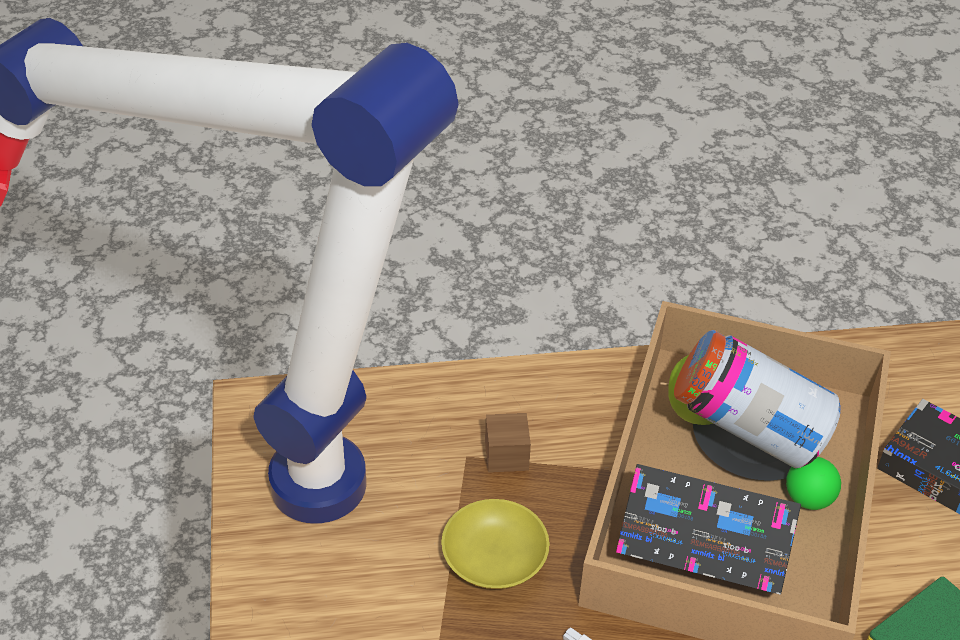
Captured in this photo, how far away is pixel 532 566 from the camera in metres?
1.396

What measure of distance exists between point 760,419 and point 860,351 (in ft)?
0.703

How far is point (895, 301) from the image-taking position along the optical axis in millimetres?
2969

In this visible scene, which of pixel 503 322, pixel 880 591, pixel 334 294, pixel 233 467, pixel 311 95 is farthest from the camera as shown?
pixel 503 322

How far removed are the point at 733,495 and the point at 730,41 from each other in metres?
2.519

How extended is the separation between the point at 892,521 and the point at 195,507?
1.462 metres

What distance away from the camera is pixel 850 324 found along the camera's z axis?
2917 mm

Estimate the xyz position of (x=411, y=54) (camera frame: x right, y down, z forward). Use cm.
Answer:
(-5.2, -20.2, 104.4)

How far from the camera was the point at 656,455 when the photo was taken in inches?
59.54

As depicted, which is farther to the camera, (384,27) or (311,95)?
(384,27)

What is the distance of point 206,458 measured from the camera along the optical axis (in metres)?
2.628

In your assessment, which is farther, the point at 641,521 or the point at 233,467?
the point at 233,467

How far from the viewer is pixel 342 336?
4.061 feet

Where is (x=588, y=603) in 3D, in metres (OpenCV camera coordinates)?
(0.108, 0.283, 1.369)

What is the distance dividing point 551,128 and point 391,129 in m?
2.407

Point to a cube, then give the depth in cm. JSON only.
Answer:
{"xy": [507, 442], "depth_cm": 146.7}

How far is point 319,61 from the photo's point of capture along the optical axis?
11.667 feet

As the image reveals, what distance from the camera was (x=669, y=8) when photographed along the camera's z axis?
376.4cm

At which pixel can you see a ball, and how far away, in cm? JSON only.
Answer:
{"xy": [814, 484], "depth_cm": 142.5}
